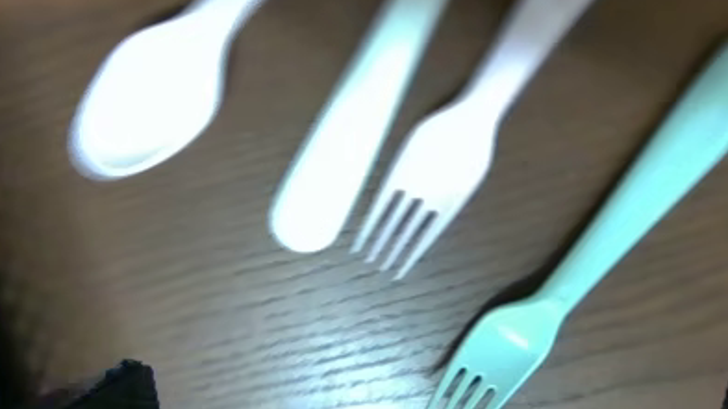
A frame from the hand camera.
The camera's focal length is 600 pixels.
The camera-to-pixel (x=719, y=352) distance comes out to 19.0 cm.
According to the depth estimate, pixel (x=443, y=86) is 18.5 cm from the camera.
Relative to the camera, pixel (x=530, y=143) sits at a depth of 18.4 cm.
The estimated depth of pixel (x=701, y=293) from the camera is 18.7 cm.
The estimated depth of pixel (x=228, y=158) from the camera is 19.8 cm.
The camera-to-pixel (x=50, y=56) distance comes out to 19.8 cm.
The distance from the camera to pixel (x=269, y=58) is 19.0 cm.
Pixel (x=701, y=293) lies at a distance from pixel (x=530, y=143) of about 7.6 cm.
